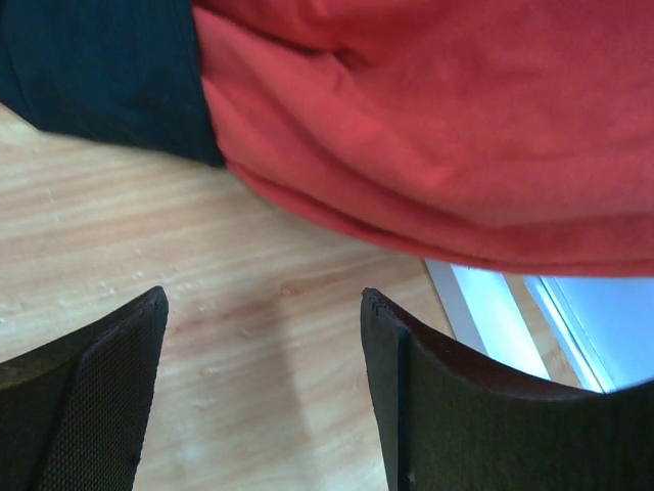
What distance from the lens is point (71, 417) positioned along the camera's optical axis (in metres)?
0.08

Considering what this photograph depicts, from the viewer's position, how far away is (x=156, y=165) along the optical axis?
211mm

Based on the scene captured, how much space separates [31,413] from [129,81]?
5.67 inches

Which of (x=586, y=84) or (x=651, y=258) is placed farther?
(x=586, y=84)

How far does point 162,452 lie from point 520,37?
22.0 cm

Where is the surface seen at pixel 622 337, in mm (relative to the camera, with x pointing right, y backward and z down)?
(200, -319, 62)

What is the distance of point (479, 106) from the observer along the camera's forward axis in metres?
0.19

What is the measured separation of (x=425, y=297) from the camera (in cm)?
24.4

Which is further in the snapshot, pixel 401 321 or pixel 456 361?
pixel 401 321

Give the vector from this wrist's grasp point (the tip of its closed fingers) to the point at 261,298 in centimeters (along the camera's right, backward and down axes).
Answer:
(-1.0, -5.8, 0.6)

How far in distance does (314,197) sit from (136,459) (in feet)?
0.34

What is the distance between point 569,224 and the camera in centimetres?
12.4

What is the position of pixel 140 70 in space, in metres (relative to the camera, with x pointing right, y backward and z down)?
(-0.074, -0.166, -0.069)

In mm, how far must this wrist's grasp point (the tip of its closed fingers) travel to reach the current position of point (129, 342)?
51

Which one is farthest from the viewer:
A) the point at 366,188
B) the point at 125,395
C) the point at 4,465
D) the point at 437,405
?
the point at 366,188

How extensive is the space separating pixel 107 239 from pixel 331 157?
110 mm

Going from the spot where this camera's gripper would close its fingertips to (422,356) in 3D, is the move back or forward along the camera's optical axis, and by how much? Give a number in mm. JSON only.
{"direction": "back", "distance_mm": 58}

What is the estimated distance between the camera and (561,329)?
1.044 ft

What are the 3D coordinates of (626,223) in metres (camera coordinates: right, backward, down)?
(0.075, -0.118, -0.006)

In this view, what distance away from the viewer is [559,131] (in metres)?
0.15

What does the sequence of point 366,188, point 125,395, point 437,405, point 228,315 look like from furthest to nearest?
point 228,315
point 366,188
point 125,395
point 437,405

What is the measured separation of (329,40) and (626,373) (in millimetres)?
295

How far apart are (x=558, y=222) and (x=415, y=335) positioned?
0.176 feet

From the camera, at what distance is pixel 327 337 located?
0.696ft

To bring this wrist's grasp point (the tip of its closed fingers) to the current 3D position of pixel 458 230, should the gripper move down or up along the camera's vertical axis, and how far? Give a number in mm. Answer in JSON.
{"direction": "up", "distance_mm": 23}

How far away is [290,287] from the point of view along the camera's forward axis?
214 millimetres

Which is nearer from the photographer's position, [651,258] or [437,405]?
[437,405]
